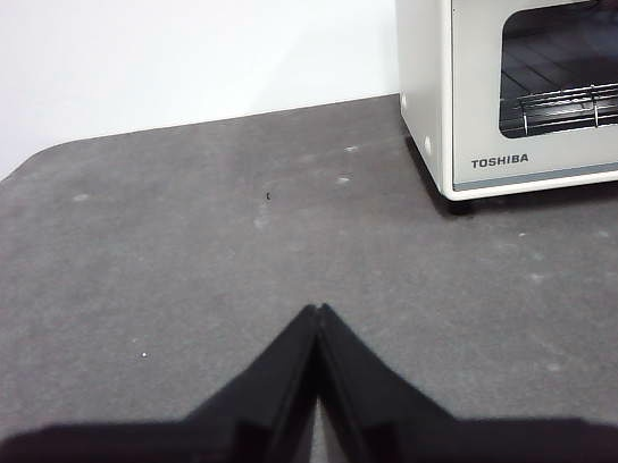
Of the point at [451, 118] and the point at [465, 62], the point at [451, 118] is lower.
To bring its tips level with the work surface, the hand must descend 13.8 centimetres.
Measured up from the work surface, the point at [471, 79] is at 11.8 centimetres.
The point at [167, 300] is 0.0 centimetres above the work surface.
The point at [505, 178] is 3.5 centimetres above the work surface.
